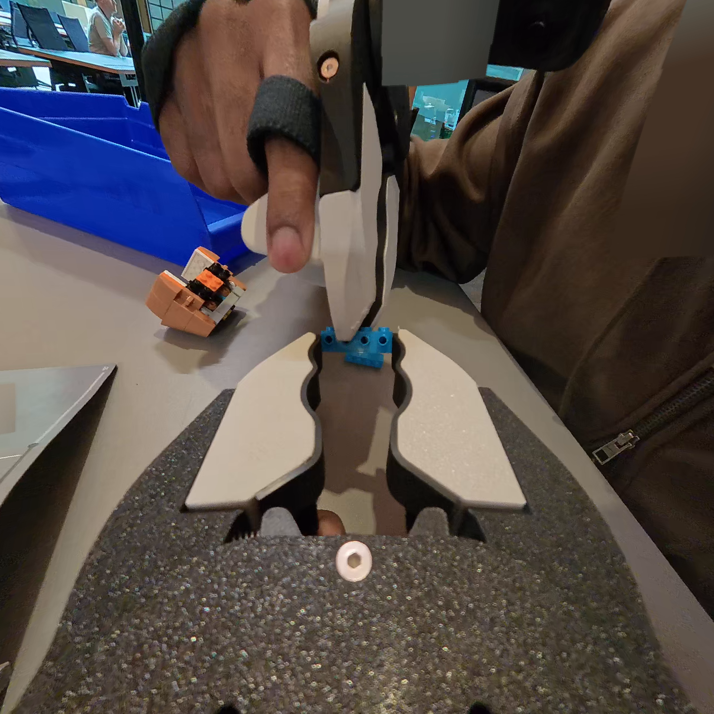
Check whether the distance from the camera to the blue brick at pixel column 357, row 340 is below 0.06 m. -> No
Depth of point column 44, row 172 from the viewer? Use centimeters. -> 29.3 cm, roughly.
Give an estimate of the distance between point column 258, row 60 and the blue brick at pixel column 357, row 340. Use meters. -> Around 0.115 m.
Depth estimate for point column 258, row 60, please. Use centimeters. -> That's 11.6 cm.
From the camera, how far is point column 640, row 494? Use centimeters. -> Around 20.1 cm.
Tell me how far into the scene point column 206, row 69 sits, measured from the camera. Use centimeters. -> Looks like 12.3 cm.
